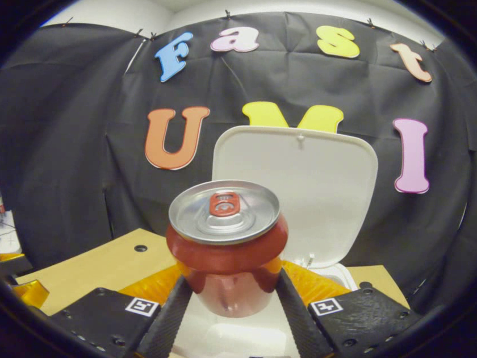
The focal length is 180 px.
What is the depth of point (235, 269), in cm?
7.3
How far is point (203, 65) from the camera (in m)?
0.66
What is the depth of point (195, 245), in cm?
7.8
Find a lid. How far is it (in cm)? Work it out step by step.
Pixel: (225, 212)
Edges: (169, 212), (279, 212)
Size in the image = 279 − 169 = 110 px
True size ≈ 5.6 cm
Distance from the camera = focal length × true size / size in the image = 180 × 5.6 / 110 = 9.2 cm
